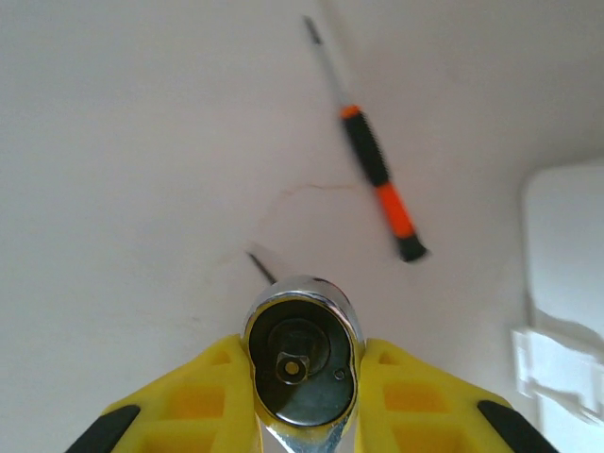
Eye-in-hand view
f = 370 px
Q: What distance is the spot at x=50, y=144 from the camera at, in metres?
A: about 0.165 m
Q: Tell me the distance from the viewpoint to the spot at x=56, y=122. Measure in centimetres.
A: about 16.4 cm
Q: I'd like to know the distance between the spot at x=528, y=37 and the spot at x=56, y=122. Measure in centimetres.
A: about 27.3 cm
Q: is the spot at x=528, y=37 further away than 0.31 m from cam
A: no
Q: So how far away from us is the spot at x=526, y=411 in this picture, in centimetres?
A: about 26.9 cm
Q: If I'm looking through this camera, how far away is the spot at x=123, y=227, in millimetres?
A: about 177 mm
